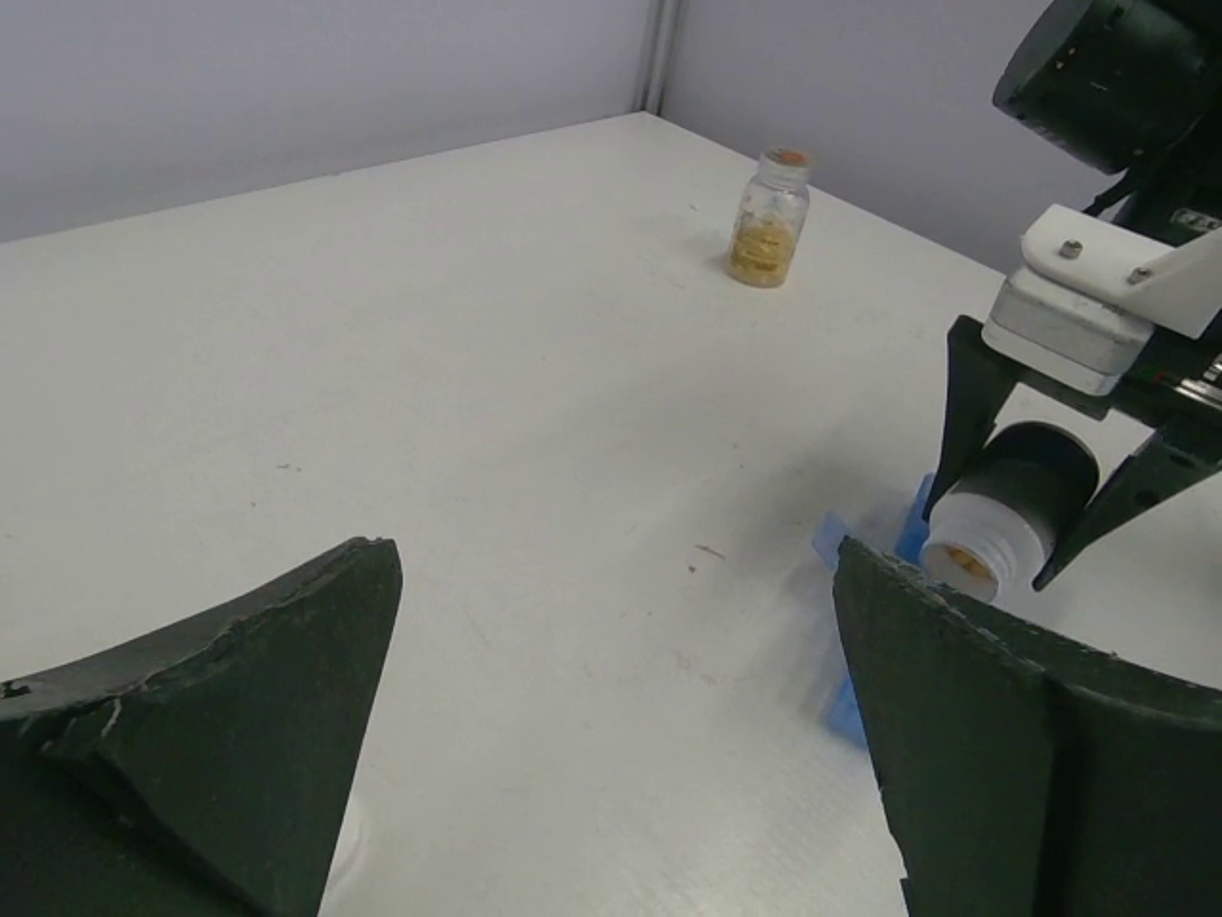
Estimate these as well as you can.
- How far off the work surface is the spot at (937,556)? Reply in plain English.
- Measured up from the work surface, the spot at (937,556) is at 1.9 inches.
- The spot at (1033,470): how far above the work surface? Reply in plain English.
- Measured up from the work surface, the spot at (1033,470) is at 3.4 inches.
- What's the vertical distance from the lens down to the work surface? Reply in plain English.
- The lens's height over the work surface is 10.8 inches.
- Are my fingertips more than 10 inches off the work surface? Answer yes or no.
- No.
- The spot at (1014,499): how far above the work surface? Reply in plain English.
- Relative to the work surface, the height of the spot at (1014,499) is 3.2 inches.
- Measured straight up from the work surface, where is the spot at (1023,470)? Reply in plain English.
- Measured up from the work surface, the spot at (1023,470) is at 3.4 inches.
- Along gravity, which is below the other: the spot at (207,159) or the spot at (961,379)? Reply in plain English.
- The one that's lower is the spot at (207,159).
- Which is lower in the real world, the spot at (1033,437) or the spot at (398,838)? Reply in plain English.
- Of the spot at (1033,437) and the spot at (398,838), the spot at (398,838) is lower.
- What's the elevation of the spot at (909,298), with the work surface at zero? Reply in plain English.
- Relative to the work surface, the height of the spot at (909,298) is 0.0 inches.
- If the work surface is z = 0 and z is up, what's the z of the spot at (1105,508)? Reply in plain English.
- Measured up from the work surface, the spot at (1105,508) is at 3.7 inches.
